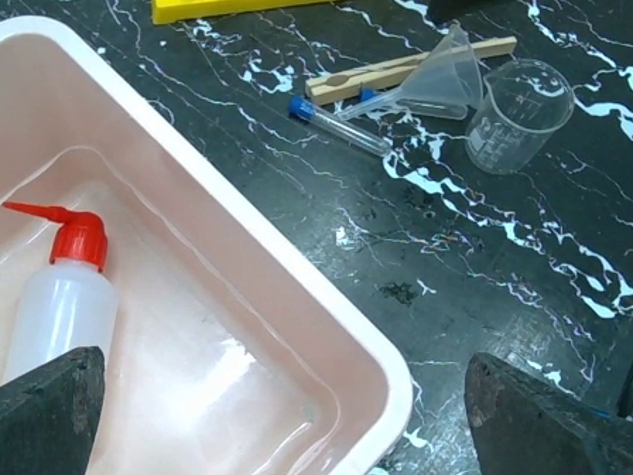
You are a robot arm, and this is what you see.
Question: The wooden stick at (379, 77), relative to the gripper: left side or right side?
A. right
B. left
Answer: A

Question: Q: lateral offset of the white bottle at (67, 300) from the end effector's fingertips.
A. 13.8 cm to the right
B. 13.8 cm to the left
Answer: B

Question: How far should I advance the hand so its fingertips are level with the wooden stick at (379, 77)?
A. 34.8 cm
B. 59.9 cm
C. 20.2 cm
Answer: A

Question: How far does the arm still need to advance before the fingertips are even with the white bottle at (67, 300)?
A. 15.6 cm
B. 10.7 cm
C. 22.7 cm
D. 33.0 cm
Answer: A

